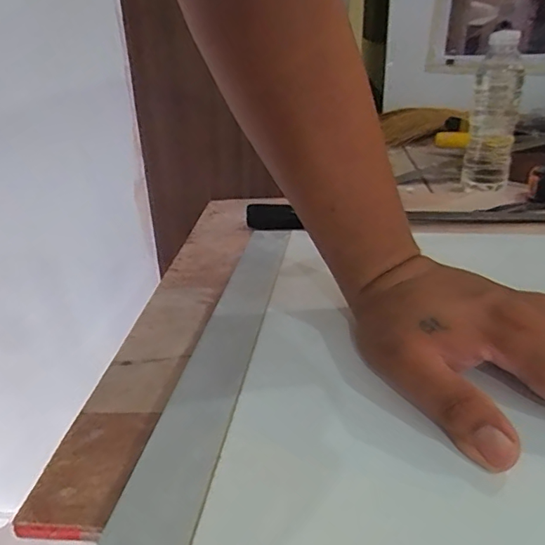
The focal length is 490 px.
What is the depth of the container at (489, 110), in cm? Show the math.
Edge pixels: (507, 29), (482, 190)
Actual span ≈ 19.7 cm
Span in pixels = √((507 − 482)² + (190 − 29)²) = 163 px
Depth = focal length × actual span ÷ span in pixels = 490 × 19.7 ÷ 163 = 59.2 cm
